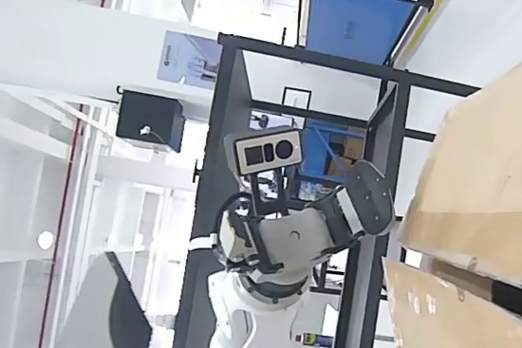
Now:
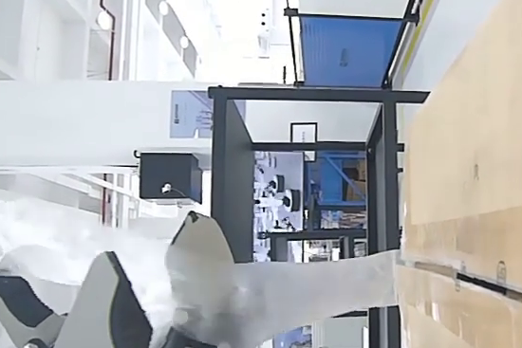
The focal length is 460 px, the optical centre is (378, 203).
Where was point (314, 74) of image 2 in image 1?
[316, 41]
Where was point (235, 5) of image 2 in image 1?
out of view
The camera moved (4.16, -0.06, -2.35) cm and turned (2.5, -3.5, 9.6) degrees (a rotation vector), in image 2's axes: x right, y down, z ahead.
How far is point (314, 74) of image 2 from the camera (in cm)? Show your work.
Match in image 1: (316, 41)
Lens distortion: small
With the camera's turn undone = (316, 41) rotated by (-2.5, 3.5, -9.6) degrees = (321, 74)
Disparity in x = 321 - 314 = 7 px, too small to triangulate
Depth ~ 349.6 cm
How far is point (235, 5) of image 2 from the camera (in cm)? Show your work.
Match in image 1: out of view, so can't triangulate
Depth ~ 519.0 cm
